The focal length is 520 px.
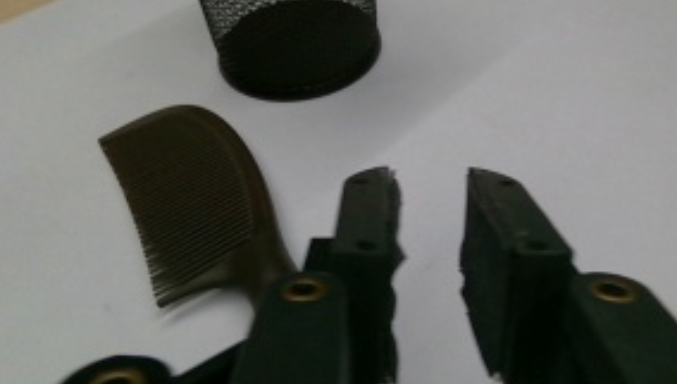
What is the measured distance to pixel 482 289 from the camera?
9.0cm

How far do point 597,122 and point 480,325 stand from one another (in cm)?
15.8

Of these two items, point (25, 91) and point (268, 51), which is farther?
point (25, 91)

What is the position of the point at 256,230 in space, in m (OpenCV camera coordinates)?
(-0.028, 0.013, 0.182)

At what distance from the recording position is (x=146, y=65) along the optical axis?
28.0 centimetres

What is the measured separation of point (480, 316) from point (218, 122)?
166mm

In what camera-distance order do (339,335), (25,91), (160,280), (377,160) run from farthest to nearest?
(25,91) > (377,160) > (160,280) > (339,335)

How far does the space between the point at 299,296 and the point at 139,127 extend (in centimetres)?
19.1

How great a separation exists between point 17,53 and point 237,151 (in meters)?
0.170

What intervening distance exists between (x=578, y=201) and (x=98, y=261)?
0.178 meters

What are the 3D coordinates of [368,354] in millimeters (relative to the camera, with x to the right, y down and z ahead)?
(5, 25, 78)

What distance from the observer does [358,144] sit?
0.724 ft

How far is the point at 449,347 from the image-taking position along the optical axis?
0.155 metres

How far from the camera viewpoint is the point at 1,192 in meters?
0.225

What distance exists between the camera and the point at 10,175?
23.2 centimetres

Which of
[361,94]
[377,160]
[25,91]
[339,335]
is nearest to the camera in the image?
[339,335]

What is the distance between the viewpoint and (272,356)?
6.1 centimetres

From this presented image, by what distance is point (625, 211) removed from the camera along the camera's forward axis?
0.181 meters

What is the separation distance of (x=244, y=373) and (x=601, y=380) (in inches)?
1.70

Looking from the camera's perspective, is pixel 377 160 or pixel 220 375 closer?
pixel 220 375

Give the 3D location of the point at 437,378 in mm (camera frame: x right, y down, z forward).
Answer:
(29, 55, 149)

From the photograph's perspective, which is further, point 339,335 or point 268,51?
point 268,51

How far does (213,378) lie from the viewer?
2.70 inches
